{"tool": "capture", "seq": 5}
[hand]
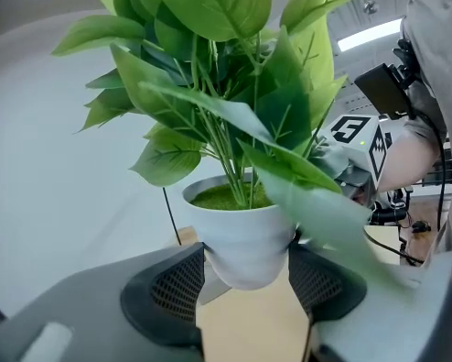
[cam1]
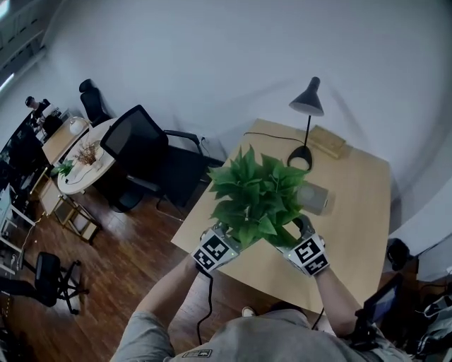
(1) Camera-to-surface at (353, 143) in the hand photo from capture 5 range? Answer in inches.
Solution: 4.5 inches
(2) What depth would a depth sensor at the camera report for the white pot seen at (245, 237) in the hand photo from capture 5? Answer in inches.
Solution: 2.8 inches
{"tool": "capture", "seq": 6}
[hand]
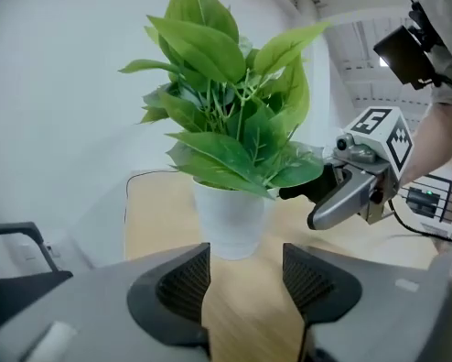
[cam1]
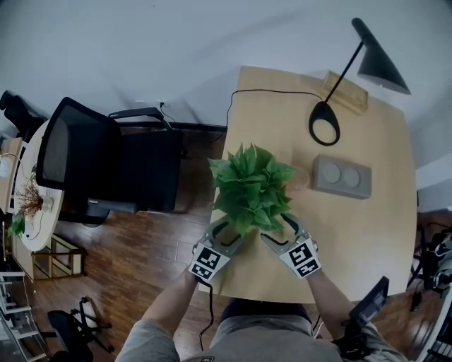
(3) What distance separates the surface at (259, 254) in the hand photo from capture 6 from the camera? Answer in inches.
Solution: 6.6 inches
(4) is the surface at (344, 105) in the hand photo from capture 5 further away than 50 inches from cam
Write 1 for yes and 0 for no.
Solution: 1
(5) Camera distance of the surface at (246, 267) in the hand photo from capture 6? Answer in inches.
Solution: 5.7 inches
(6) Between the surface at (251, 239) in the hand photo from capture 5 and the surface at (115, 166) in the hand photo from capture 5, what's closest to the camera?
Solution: the surface at (251, 239) in the hand photo from capture 5
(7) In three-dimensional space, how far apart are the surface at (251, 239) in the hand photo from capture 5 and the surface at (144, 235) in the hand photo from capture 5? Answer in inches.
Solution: 32.9 inches
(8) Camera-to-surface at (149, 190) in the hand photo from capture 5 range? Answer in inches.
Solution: 29.4 inches
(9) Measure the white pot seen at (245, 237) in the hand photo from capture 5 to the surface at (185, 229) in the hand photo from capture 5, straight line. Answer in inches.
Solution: 31.6 inches
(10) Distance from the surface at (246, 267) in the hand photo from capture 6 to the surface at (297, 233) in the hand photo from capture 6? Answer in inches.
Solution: 4.7 inches
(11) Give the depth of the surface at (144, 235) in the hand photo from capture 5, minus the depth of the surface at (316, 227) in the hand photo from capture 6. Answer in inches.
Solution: 23.3 inches
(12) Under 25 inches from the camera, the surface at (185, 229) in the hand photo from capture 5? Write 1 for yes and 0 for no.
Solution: 0
